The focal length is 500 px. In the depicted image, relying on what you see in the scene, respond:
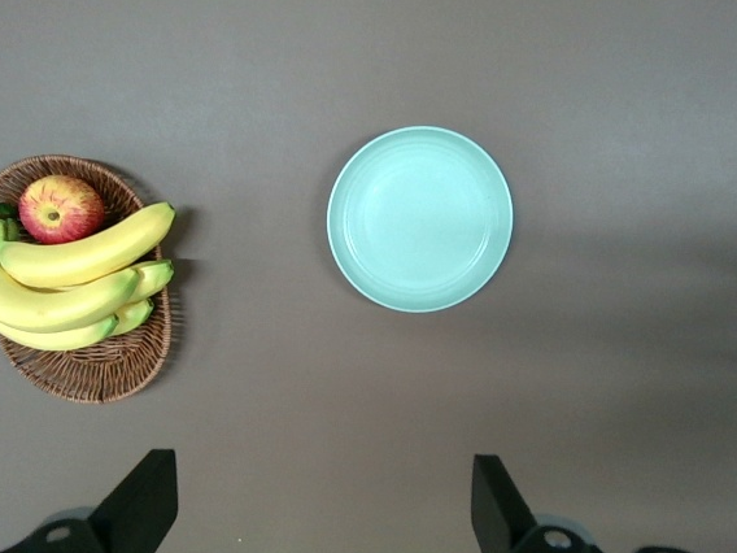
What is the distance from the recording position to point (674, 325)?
0.591 m

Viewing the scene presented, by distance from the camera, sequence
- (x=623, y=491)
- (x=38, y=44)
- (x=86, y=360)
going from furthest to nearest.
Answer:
(x=623, y=491) > (x=86, y=360) > (x=38, y=44)

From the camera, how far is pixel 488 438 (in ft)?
2.028

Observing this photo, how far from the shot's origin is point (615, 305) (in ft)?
1.922

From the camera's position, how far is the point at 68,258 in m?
0.481

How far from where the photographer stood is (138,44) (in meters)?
0.527

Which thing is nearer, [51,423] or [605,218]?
[605,218]

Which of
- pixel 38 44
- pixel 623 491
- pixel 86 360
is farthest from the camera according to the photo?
pixel 623 491

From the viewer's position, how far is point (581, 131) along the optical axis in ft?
1.797

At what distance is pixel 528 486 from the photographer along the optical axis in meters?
0.632

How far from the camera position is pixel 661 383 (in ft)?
1.984

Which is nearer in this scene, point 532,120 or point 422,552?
point 532,120

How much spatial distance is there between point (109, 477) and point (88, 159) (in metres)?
0.398

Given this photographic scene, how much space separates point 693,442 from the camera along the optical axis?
24.39 inches

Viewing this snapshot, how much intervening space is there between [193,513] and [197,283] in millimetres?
310

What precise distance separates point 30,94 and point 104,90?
0.081 metres

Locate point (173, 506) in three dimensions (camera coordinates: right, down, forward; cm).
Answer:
(-5.9, 6.9, 14.6)

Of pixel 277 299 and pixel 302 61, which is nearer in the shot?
pixel 302 61

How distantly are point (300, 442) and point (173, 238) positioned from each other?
290 millimetres

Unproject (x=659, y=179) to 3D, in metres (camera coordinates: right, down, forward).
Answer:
(0.319, -0.106, 0.558)

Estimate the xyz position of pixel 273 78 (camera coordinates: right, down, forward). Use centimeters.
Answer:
(-10.1, -20.9, 53.4)

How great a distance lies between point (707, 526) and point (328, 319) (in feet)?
1.824

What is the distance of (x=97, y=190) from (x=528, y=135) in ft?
1.541
